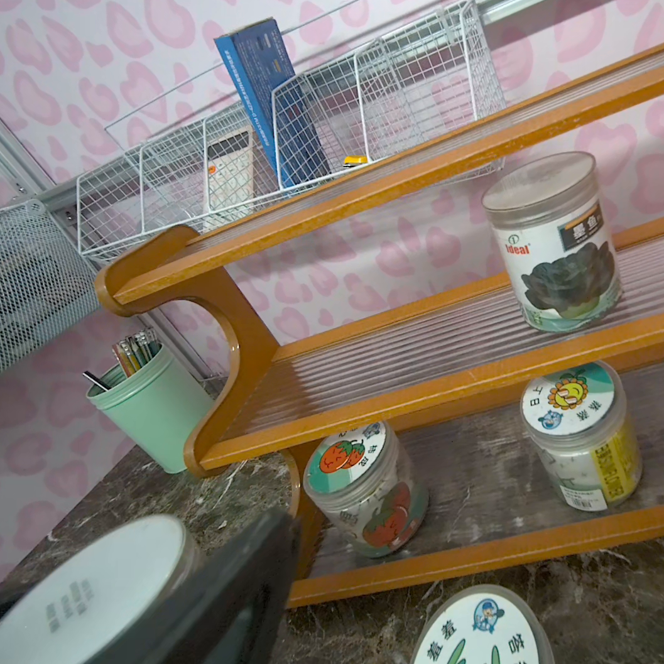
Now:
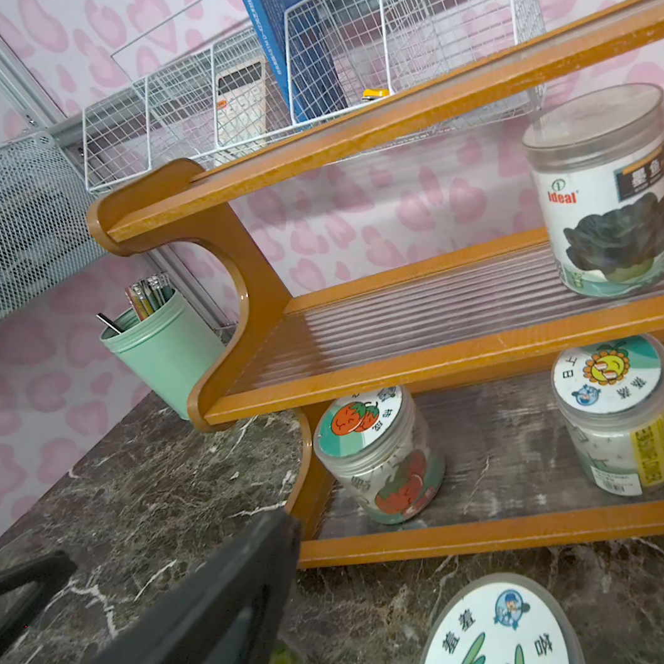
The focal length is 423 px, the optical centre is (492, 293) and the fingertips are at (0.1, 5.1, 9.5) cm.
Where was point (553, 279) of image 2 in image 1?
[519, 317]
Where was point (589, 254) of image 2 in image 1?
[544, 295]
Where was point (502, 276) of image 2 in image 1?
[476, 316]
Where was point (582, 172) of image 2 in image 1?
[532, 228]
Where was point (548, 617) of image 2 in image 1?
[520, 619]
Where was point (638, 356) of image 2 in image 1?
[595, 382]
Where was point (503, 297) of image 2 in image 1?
[476, 335]
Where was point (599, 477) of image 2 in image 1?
[568, 495]
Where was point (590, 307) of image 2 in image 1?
[550, 341]
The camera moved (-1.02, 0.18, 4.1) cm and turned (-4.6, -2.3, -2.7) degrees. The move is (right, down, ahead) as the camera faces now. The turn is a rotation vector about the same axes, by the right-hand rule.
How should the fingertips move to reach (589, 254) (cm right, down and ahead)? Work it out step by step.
Same point in image 1: (544, 295)
Lens distortion: small
Corrected for the turn = (544, 295) rotated by (4.6, 2.3, 2.7) degrees = (562, 264)
Shift in x = 562 - 589 = -27 px
Pixels from centre = 562 - 492 = 70 px
Depth = (focal length × move right - pixels from centre × move ahead) / shift = (423 × (-1.02) - 70 × 4.1) / (-27) = (-431.46 - 287) / (-27) = -718.46 / (-27) = 26.6 cm
Right of the camera ≈ 6.1 cm
Down from the camera ≈ -2.3 cm
From the fingertips = (right, down, depth) - fingertips = (6.1, -2.3, 26.6) - (0.1, 5.1, 9.5) = (6.0, -7.4, 17.1) cm
Between the fingers? no
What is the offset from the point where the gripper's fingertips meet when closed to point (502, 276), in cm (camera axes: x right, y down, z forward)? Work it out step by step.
Same point in image 1: (476, 316)
Lens distortion: small, but non-square pixels can throw off triangulation
Depth by eye ≈ 34.7 cm
Right of the camera = (x - centre x) × depth / focal length = (502 - 492) × 34.7 / 423 = 0.8 cm
Down from the camera = (y - centre y) × depth / focal length = (276 - 293) × 34.7 / 423 = -1.4 cm
From the fingertips = (right, down, depth) - fingertips = (0.8, -1.4, 34.7) - (0.1, 5.1, 9.5) = (0.7, -6.5, 25.2) cm
Between the fingers? no
